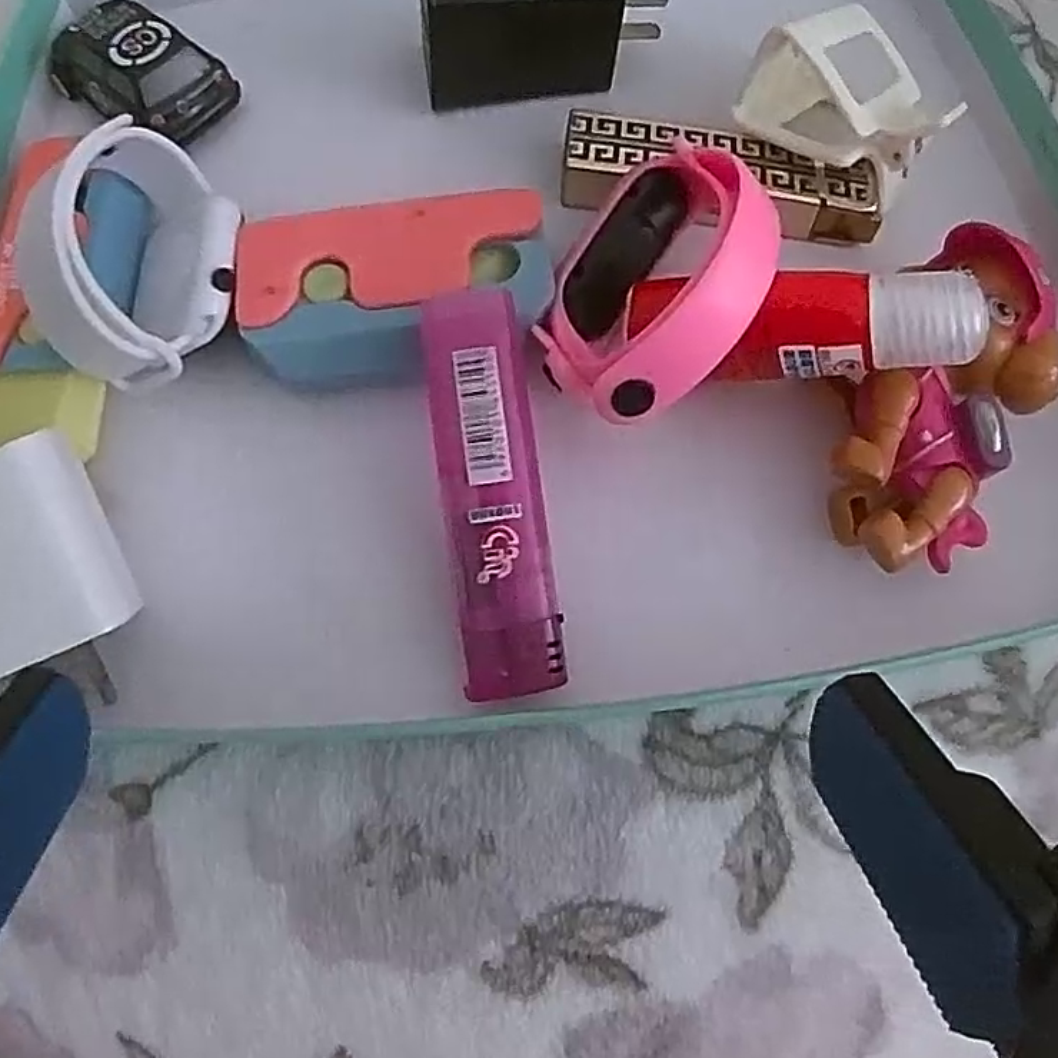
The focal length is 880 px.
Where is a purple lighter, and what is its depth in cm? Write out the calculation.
Pixel: (498, 491)
Opposite edges: (440, 501), (542, 488)
Size in pixels = sqrt((542 - 440)^2 + (501 - 488)^2) = 103 px
True size ≈ 2.0 cm
Depth = focal length * true size / size in pixels = 880 * 2.0 / 103 = 17.1 cm
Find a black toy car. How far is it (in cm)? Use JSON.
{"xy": [146, 76], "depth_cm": 21.6}
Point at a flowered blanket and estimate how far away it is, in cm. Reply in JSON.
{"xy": [426, 912], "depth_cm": 16.0}
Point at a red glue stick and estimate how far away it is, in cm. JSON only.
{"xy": [812, 326], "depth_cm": 16.4}
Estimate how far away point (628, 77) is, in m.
0.24
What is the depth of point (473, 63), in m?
0.22
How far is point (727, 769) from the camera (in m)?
0.17
